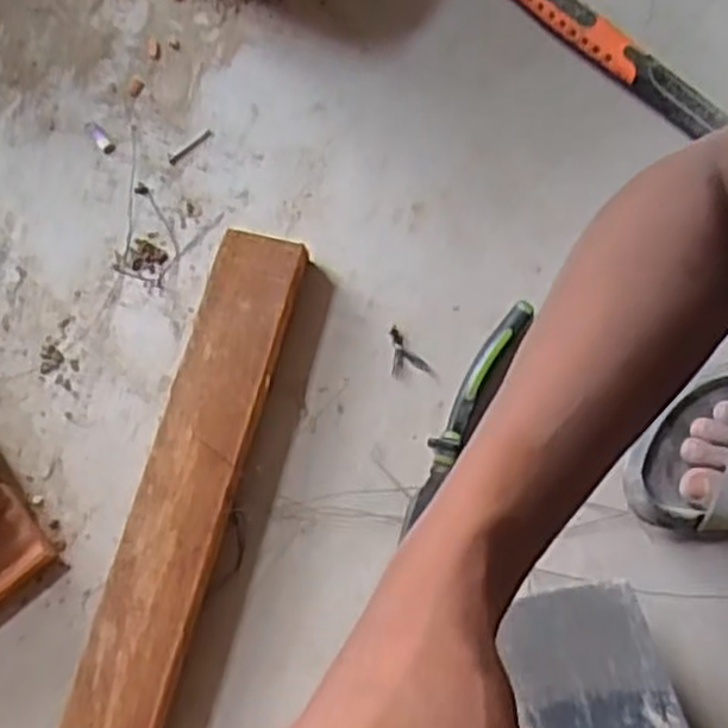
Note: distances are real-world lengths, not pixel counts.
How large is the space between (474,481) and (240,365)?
310 millimetres

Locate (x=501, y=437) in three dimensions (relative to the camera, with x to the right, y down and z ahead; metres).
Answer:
(0.050, 0.026, 0.304)

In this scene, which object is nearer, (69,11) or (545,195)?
(545,195)

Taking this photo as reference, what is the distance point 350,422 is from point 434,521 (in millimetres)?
312

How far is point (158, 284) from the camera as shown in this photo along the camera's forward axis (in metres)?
0.642

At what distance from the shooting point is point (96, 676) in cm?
54.6

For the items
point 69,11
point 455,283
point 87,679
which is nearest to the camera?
point 87,679

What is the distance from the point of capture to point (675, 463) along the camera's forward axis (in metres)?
0.544

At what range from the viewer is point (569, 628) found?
52.2cm

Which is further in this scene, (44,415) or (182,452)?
(44,415)

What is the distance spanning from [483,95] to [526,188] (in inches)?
3.18

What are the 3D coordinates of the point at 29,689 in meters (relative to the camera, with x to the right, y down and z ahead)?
(-0.218, 0.214, 0.584)

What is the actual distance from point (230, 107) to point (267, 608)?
1.214 ft

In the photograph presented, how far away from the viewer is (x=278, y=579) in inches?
23.17

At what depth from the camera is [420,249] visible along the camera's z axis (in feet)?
2.051

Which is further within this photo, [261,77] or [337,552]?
[261,77]

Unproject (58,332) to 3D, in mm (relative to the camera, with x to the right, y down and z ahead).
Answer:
(-219, -23, 640)

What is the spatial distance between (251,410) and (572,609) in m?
0.241

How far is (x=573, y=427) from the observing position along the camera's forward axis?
1.008 feet

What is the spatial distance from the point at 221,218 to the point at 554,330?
0.371 metres

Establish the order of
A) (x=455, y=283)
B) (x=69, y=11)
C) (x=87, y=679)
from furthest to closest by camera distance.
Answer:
(x=69, y=11) > (x=455, y=283) > (x=87, y=679)

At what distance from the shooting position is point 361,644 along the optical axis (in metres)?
0.258

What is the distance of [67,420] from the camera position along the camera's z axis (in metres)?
0.625
